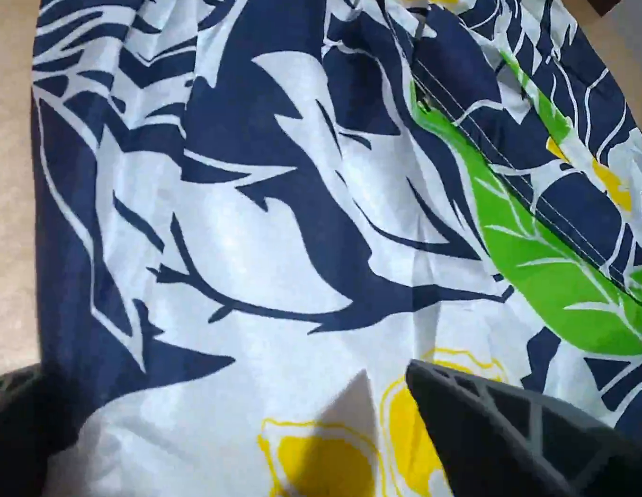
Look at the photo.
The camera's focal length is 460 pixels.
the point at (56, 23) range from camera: 12.9 centimetres
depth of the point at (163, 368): 11.0 centimetres
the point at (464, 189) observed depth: 20.3 centimetres
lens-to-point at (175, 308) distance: 11.9 centimetres
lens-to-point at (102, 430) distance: 9.6 centimetres
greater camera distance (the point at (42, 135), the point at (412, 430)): The point at (412, 430)
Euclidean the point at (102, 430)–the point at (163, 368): 2.0 centimetres
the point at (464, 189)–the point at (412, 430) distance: 10.5 centimetres
